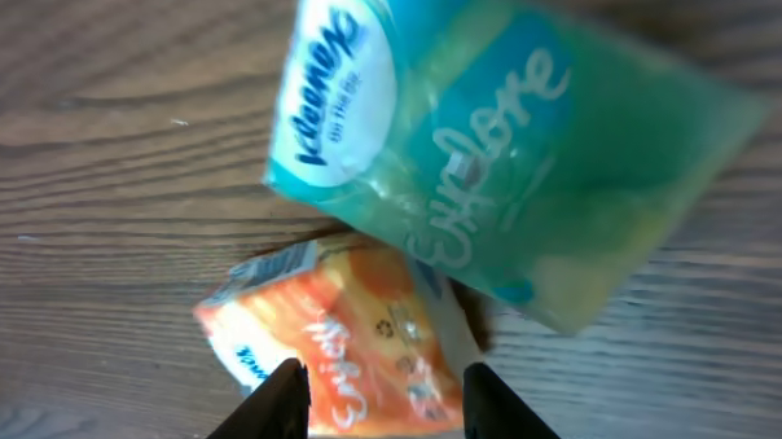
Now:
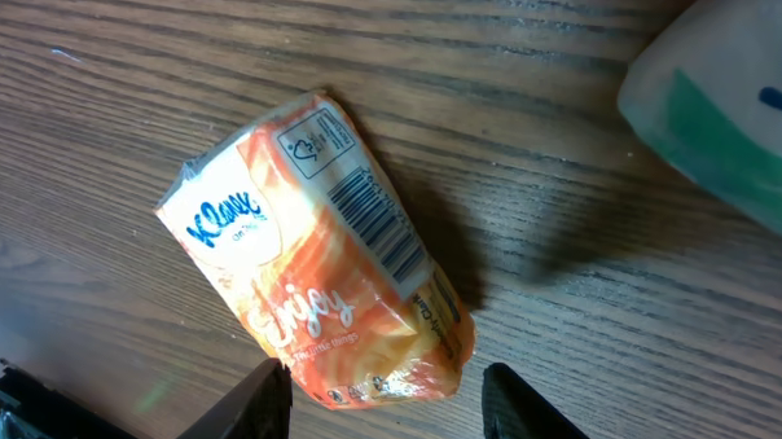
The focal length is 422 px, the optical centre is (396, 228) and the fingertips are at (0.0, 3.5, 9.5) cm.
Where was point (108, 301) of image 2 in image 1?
[99, 436]
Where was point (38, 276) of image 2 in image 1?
[43, 431]
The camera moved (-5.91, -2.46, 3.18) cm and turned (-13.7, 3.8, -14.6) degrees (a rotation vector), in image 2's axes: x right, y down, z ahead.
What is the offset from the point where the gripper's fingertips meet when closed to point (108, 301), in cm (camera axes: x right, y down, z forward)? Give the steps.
Same point in image 1: (99, 436)
Lens distortion: small
Without the rotation = (99, 436) rotated by (13.7, -3.8, 14.6) degrees = (46, 249)
Shift in x = 46 - 108 = -62 px
Pixels from centre = 46 - 396 = -350 px
Depth = (focal length × move right - pixels from centre × move ahead) / shift = (422 × (-5.91) - (-350) × 3.18) / (-62) = (-2494.02 - (-1113)) / (-62) = -1381.02 / (-62) = 22.3 cm
Right of the camera ≈ -15.4 cm
Down from the camera ≈ 3.9 cm
From the fingertips = (right, down, depth) - fingertips = (-15.4, 3.9, 22.3) - (0.0, 3.5, 9.5) = (-15.4, 0.4, 12.8) cm
Would closing now pinch that exact spot? no
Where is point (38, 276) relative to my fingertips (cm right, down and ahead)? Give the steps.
Same point in image 1: (43, 431)
Lens distortion: small
Without the rotation = (43, 431) rotated by (13.7, -3.8, 14.6) degrees = (-12, 231)
Shift in x = -12 - 38 = -50 px
Pixels from centre = -12 - 396 = -408 px
Depth = (focal length × move right - pixels from centre × move ahead) / shift = (422 × (-5.91) - (-408) × 3.18) / (-50) = (-2494.02 - (-1297.44)) / (-50) = -1196.58 / (-50) = 23.9 cm
Right of the camera ≈ -20.6 cm
Down from the camera ≈ 2.7 cm
From the fingertips = (right, down, depth) - fingertips = (-20.6, 2.7, 23.9) - (0.0, 3.5, 9.5) = (-20.6, -0.8, 14.4) cm
Would closing now pinch that exact spot? no
